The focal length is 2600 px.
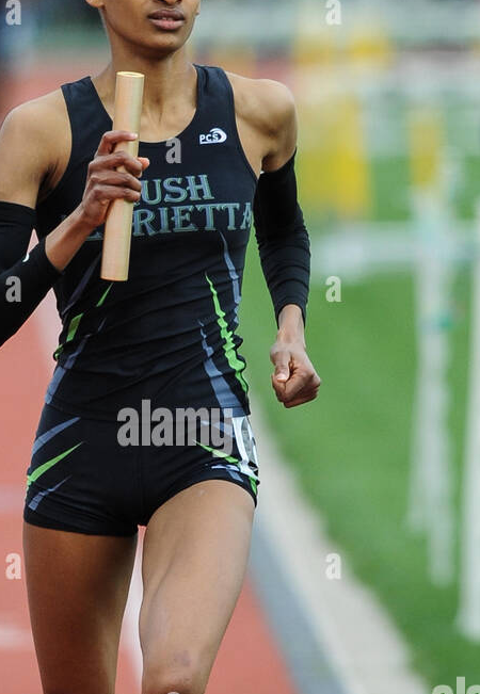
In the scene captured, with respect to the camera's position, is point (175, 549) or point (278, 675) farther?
point (278, 675)

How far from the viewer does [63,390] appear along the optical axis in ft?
16.8

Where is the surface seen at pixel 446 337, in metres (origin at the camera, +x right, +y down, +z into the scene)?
(1.37, -0.06, 17.28)

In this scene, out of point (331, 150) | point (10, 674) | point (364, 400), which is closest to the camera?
point (10, 674)

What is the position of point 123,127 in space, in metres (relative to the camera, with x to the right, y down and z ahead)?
(-0.22, -0.41, 4.87)

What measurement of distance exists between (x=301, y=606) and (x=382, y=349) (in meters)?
6.71

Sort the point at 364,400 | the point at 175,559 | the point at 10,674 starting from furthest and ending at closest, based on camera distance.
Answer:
the point at 364,400
the point at 10,674
the point at 175,559

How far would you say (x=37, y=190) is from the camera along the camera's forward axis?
16.5 feet

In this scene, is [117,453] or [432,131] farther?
[432,131]

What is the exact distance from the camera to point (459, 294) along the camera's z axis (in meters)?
18.7

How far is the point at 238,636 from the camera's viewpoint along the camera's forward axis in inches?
414

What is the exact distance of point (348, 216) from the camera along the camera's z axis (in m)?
20.4

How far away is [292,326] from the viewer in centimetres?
527

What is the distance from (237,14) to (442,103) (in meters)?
2.26

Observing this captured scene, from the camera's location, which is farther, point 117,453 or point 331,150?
point 331,150

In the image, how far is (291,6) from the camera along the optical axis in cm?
3442

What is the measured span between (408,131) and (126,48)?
22701 mm

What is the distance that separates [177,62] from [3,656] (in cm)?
532

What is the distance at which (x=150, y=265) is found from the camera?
5.02 metres

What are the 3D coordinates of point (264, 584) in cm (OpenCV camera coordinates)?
(11, 105, 1149)

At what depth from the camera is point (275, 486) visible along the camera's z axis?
13.8 m

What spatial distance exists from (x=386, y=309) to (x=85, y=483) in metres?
13.9

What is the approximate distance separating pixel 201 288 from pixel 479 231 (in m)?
4.76
